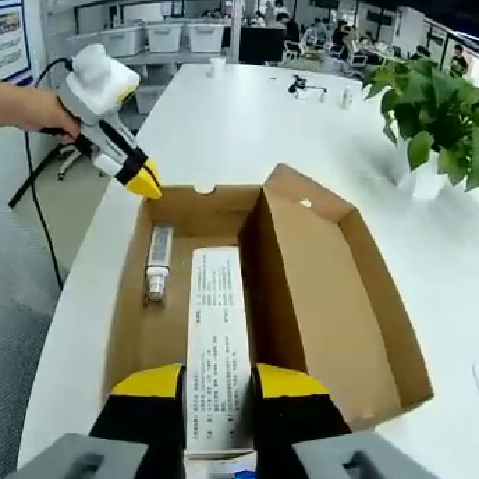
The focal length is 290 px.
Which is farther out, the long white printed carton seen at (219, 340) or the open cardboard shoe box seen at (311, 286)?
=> The open cardboard shoe box sits farther back.
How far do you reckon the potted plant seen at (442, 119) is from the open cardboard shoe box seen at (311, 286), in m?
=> Best guess: 0.416 m.
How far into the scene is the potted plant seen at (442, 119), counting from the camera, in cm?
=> Depth: 38.4 cm.
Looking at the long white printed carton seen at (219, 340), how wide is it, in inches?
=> That'd be about 1.0 in.
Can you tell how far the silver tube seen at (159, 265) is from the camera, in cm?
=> 35.1 cm.
